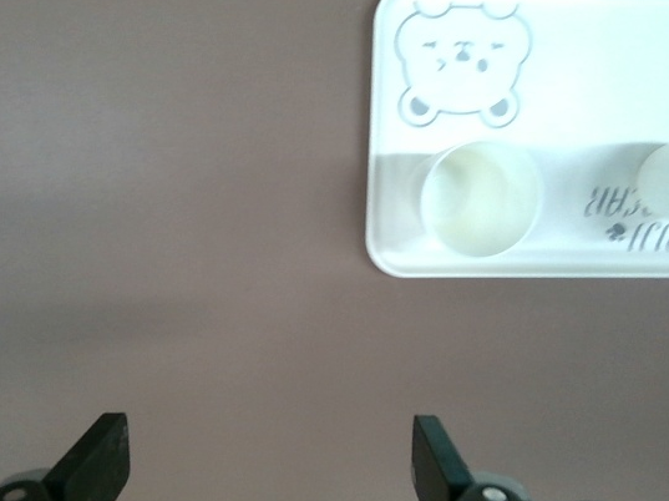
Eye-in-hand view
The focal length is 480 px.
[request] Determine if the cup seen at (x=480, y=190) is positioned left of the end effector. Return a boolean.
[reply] False
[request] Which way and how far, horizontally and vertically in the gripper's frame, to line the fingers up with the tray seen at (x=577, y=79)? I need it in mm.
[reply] Right: 222 mm, up: 181 mm.
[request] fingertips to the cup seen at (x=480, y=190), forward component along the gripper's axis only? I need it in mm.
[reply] About 219 mm.
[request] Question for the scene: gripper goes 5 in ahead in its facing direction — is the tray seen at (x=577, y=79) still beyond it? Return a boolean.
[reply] True
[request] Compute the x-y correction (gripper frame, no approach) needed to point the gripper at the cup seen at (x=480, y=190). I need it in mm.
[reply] Right: 149 mm, up: 96 mm.
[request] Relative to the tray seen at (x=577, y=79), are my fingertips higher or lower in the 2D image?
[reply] Lower.
